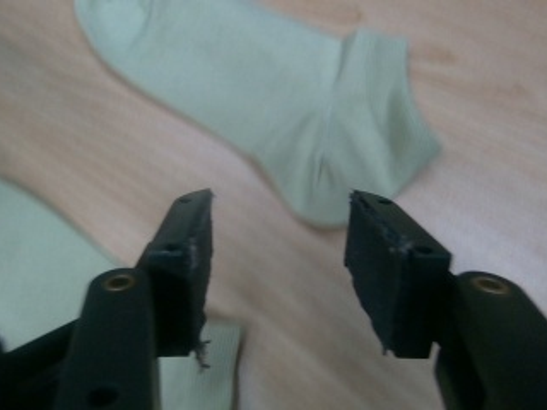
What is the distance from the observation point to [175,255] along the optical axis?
73mm

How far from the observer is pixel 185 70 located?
7.39 inches

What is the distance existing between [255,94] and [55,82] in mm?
107

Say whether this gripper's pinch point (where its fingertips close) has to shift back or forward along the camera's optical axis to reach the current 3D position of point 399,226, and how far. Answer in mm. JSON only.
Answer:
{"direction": "back", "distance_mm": 27}

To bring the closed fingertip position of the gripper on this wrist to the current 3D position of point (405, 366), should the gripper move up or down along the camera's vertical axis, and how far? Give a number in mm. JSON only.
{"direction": "down", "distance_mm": 55}

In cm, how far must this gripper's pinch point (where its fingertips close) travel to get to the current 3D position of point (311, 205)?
5.8

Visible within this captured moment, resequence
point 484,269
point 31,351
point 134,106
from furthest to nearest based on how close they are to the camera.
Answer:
point 134,106 → point 484,269 → point 31,351

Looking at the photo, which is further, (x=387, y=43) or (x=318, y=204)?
(x=387, y=43)

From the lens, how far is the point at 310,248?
0.532 ft

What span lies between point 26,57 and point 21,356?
194 millimetres

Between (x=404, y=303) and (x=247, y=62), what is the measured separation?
15.0 cm

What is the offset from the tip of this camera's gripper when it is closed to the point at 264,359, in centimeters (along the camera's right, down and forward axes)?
(-0.4, 5.4, 3.7)

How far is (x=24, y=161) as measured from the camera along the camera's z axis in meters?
0.174

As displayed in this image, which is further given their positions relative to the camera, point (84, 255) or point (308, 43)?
point (308, 43)

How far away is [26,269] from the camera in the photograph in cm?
15.8

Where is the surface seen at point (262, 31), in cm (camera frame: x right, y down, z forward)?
(-0.6, -9.1, 19.4)

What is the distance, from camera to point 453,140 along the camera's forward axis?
0.176m

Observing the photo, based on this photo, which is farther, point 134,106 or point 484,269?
point 134,106

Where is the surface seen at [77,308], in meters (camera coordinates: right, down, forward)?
(-0.085, 0.045, 0.154)

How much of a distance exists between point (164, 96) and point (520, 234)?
0.173 m

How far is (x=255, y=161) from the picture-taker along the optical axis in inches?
6.84

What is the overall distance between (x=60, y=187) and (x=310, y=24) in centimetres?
15.0

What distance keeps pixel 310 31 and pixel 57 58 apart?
13.6 cm

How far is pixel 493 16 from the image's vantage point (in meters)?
0.195

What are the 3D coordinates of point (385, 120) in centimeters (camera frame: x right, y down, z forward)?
(5.2, -4.0, 17.9)

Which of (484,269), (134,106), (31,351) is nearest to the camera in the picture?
(31,351)

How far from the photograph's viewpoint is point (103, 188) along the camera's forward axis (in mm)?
170
